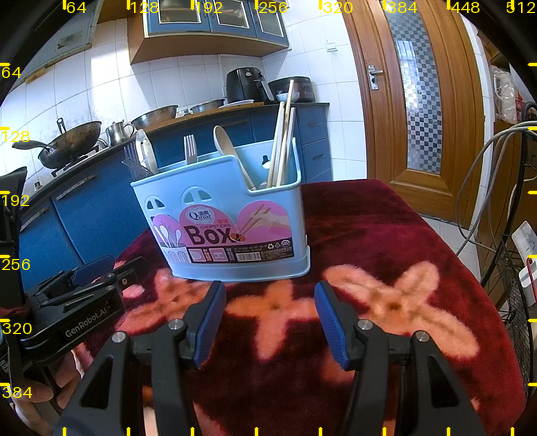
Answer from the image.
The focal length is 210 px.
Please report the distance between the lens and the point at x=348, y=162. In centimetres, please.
143

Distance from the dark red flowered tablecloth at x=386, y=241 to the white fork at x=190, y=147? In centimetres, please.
28

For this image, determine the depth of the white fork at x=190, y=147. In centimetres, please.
22

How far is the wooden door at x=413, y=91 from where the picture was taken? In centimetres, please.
82

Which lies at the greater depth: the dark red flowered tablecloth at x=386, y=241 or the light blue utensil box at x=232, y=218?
dark red flowered tablecloth

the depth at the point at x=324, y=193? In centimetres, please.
41

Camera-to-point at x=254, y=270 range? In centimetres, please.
23

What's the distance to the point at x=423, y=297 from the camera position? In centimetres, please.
15

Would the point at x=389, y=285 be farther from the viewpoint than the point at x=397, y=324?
yes

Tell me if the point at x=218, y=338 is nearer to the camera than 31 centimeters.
yes

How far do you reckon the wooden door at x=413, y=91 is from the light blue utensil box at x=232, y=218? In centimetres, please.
143

